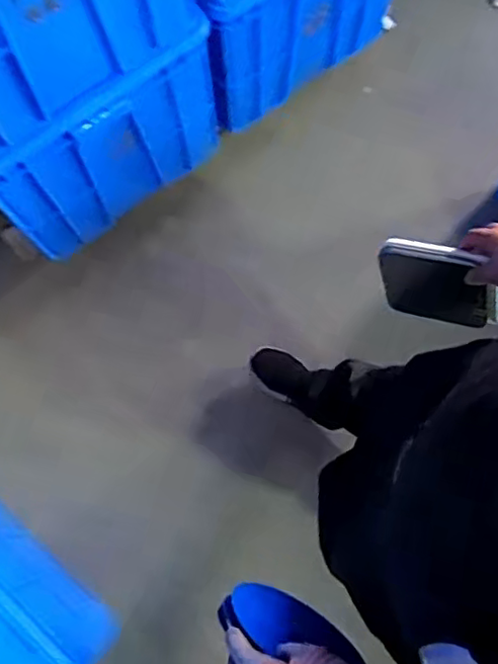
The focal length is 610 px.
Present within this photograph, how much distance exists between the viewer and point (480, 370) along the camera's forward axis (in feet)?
1.250

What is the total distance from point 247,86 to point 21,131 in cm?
52.4

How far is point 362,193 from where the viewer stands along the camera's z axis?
1.715 m

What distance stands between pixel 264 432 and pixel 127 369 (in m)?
0.363

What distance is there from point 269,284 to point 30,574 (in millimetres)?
772

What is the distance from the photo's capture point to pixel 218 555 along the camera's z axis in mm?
1344

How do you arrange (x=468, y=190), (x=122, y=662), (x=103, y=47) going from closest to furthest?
(x=103, y=47), (x=122, y=662), (x=468, y=190)

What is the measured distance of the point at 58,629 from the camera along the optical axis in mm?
1011

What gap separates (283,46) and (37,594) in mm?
1153

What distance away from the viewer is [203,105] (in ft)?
4.043

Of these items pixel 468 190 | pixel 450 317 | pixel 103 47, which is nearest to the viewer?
pixel 450 317

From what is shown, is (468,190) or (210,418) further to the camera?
(468,190)

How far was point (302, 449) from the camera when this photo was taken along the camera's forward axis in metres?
1.282

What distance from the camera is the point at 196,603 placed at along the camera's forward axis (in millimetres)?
1312

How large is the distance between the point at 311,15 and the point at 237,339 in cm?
70.1

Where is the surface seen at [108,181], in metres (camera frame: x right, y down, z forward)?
(-0.283, -0.304, 1.238)

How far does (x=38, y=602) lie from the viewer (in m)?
1.047

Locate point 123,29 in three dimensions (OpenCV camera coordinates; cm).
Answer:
(-19.3, -46.7, 94.6)

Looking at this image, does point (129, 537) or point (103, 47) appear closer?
point (103, 47)

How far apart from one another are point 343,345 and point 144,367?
465 mm

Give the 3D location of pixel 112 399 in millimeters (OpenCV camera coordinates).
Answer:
(-314, 155, 1414)

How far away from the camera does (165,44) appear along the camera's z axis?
101.9cm
